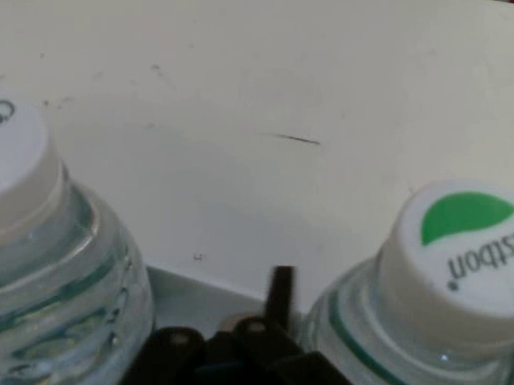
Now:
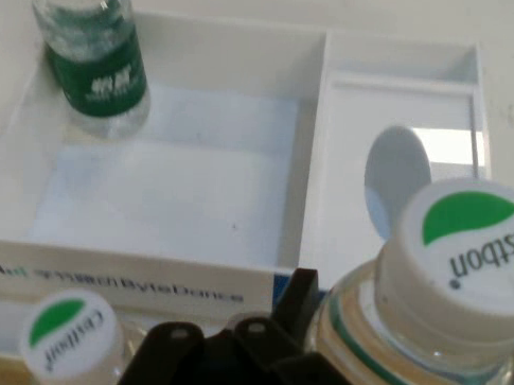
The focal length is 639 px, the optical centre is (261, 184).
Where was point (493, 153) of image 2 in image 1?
out of view
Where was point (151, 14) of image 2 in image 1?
[194, 282]
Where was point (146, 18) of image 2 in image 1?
[185, 285]
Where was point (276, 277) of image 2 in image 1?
out of view
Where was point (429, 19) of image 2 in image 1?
out of view
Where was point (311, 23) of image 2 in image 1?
hidden
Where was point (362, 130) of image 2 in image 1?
out of view
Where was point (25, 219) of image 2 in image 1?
out of view
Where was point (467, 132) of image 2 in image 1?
out of view
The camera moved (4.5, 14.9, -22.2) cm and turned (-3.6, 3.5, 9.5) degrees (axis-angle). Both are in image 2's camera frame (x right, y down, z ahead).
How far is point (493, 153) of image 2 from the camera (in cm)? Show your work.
Same point in image 1: out of view, so can't triangulate
Estimated depth ≈ 49.2 cm
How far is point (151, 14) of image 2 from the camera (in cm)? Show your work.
Same point in image 1: (194, 282)
Lens distortion: small
Corrected for the turn = (194, 282) rotated by (3.6, -3.5, -9.5) degrees = (169, 255)
Parallax in y = 255 - 14 = 241 px
Pixels from centre = 255 - 184 = 71 px
Depth = (focal length × move down - pixels from centre × move ahead) / parallax = (639 × 14.9 - 71 × (-22.2)) / 241 = (9521.1 - (-1576.2)) / 241 = 11097.3 / 241 = 46.0 cm
